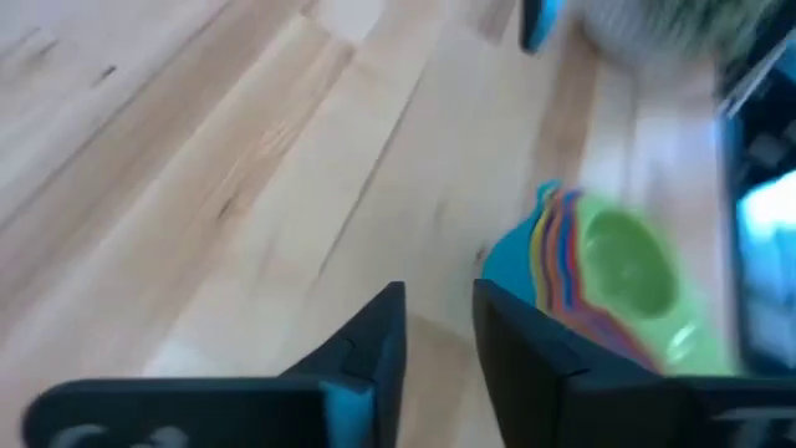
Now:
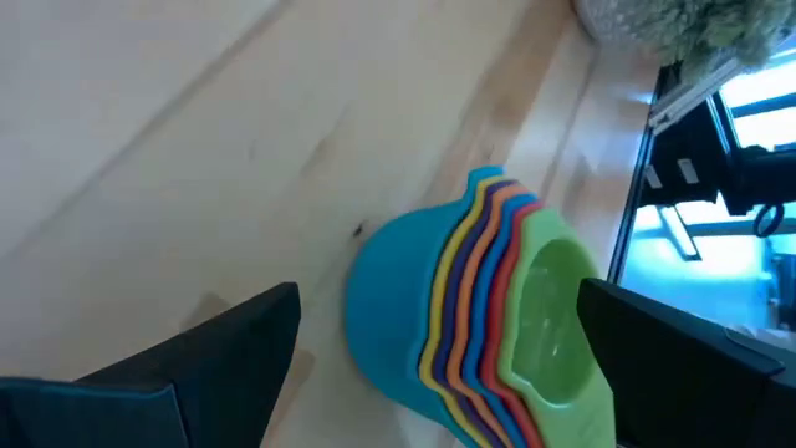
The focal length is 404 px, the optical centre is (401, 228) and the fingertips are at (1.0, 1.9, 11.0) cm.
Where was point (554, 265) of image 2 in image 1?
[616, 231]
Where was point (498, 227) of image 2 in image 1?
[561, 216]
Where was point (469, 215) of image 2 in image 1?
[542, 216]
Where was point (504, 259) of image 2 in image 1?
[571, 237]
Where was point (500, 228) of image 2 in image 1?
[563, 216]
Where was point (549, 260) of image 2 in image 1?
[609, 228]
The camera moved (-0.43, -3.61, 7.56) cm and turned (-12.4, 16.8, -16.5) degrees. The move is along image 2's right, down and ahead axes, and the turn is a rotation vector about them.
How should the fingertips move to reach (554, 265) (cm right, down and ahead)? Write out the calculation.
Same point in image 1: (616, 231)
Lens distortion: small
With the camera's turn undone = (616, 231) rotated by (12.4, -16.8, 16.5) degrees = (487, 187)
Disparity in y = 187 - 265 = -78 px
Pixels from centre = 187 - 228 = -41 px
Depth = (focal length * move down - pixels from centre * move ahead) / disparity = (404 * (-3.61) - (-41) * 7.56) / (-78) = (-1458.44 - (-309.96)) / (-78) = -1148.48 / (-78) = 14.7 cm
Right of the camera = (x - centre x) * depth / focal length = (554 - 401) * 14.7 / 404 = 5.6 cm
Down from the camera = (y - centre y) * depth / focal length = (265 - 228) * 14.7 / 404 = 1.3 cm
From the fingertips = (right, down, depth) - fingertips = (5.6, 1.3, 14.7) - (1.0, 1.9, 11.0) = (4.6, -0.6, 3.7) cm
Would the fingertips close on that exact spot? no
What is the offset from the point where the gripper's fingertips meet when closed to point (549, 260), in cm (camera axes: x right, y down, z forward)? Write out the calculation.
Same point in image 1: (609, 228)
Lens distortion: small
With the camera's turn undone = (609, 228) rotated by (12.4, -16.8, 16.5) degrees = (482, 183)
Disparity in y = 183 - 260 = -77 px
Pixels from centre = 183 - 228 = -45 px
Depth = (focal length * move down - pixels from centre * move ahead) / disparity = (404 * (-3.61) - (-45) * 7.56) / (-77) = (-1458.44 - (-340.2)) / (-77) = -1118.24 / (-77) = 14.5 cm
Right of the camera = (x - centre x) * depth / focal length = (549 - 401) * 14.5 / 404 = 5.3 cm
Down from the camera = (y - centre y) * depth / focal length = (260 - 228) * 14.5 / 404 = 1.1 cm
From the fingertips = (right, down, depth) - fingertips = (5.3, 1.1, 14.5) - (1.0, 1.9, 11.0) = (4.3, -0.8, 3.5) cm
Would the fingertips close on that exact spot? no
